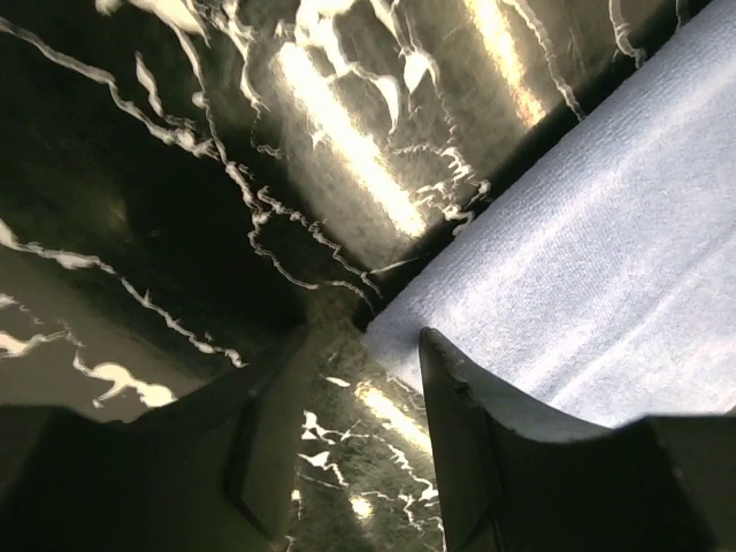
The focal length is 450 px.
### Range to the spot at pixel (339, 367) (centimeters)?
16.4 cm.

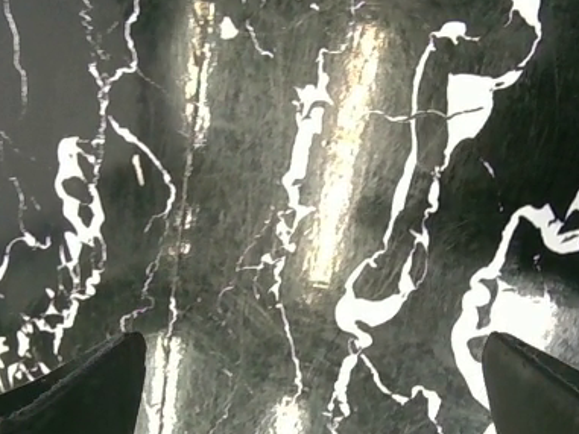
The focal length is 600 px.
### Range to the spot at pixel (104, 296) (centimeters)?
25.8 cm.

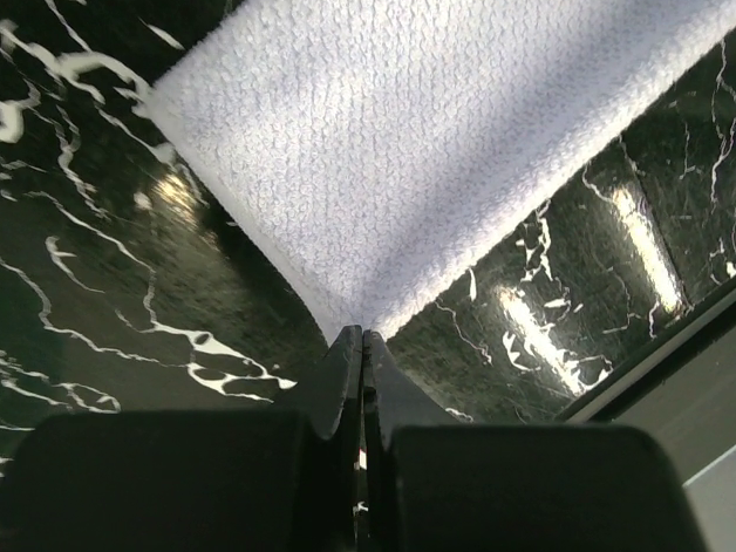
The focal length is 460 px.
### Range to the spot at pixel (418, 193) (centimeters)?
18.1 cm.

